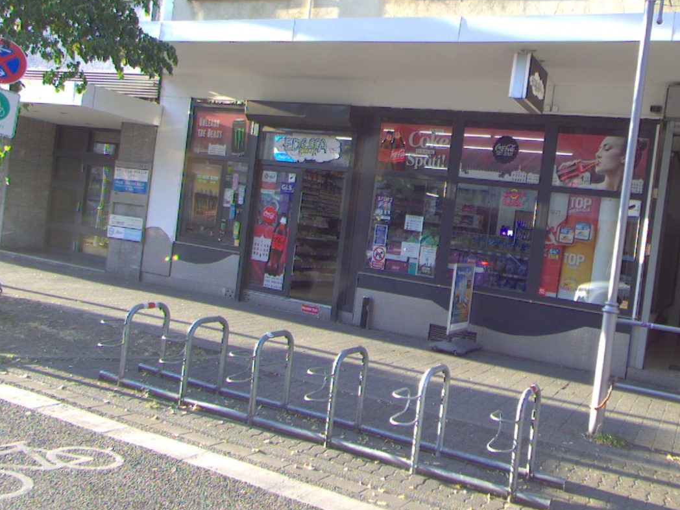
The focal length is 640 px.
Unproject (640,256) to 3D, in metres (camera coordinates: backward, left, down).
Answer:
(-7.66, -3.81, 0.02)

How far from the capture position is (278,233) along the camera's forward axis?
10.9 m

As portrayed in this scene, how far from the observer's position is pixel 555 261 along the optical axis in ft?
27.5

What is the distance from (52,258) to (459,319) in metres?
9.46

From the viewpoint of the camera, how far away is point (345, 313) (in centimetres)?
1007

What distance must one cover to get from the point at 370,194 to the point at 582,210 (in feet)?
10.7

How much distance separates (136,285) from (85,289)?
112 cm

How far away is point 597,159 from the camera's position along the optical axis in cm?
804

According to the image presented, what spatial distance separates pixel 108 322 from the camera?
8.38 m

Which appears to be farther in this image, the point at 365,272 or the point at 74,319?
the point at 365,272

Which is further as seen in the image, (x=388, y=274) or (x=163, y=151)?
(x=163, y=151)

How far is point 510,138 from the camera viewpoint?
865 cm

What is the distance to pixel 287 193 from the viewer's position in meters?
10.8

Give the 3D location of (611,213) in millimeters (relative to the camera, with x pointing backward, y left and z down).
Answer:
(-7968, -3563, -527)

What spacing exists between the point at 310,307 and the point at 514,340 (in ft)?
11.2

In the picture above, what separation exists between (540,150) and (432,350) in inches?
119

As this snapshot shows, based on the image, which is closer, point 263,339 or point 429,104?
point 263,339

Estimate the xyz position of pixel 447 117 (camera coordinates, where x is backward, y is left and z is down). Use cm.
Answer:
(-921, -157, -193)

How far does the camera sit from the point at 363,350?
26.8 feet

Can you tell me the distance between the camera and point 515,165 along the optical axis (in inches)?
340

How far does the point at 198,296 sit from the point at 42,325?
11.5 feet

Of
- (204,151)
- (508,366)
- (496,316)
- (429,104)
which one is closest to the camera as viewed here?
(508,366)

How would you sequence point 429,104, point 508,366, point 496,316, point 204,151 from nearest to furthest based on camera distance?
point 508,366 → point 496,316 → point 429,104 → point 204,151
